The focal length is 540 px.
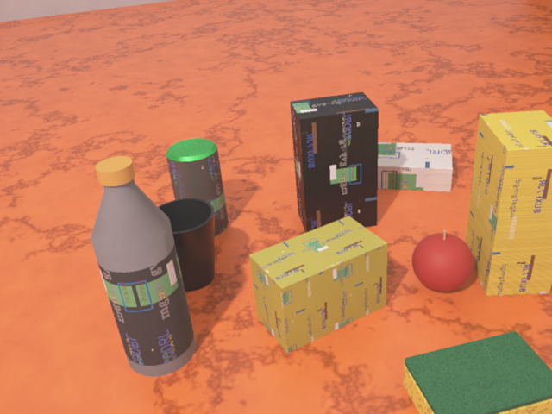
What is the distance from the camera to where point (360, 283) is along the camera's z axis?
54.7 centimetres

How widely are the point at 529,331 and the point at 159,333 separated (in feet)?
1.179

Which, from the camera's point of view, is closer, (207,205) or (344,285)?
(344,285)

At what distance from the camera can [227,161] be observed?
0.932 metres

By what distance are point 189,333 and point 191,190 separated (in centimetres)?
21.2

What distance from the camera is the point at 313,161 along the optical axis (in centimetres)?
65.9

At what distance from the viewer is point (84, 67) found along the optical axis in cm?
155.4

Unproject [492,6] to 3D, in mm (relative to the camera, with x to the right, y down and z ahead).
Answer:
(721, -666, 1803)

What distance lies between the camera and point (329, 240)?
1.820 ft

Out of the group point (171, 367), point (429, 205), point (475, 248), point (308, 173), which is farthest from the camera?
point (429, 205)

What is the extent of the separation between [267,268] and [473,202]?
0.258m

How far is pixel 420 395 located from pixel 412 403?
2.6 centimetres

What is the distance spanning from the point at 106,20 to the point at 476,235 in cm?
195.7

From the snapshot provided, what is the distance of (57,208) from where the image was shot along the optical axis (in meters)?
0.837

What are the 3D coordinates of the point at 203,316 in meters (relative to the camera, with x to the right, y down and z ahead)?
(-0.079, 0.120, 0.593)

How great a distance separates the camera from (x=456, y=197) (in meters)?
0.768

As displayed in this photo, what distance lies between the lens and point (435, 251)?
22.42 inches

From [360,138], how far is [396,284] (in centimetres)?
17.8

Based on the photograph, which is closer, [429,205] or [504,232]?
[504,232]

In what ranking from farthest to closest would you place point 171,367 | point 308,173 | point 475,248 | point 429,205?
1. point 429,205
2. point 308,173
3. point 475,248
4. point 171,367

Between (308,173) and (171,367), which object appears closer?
(171,367)

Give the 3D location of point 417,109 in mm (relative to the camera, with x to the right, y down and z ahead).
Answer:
(277, -190, 1065)

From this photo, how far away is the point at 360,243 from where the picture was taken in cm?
54.5
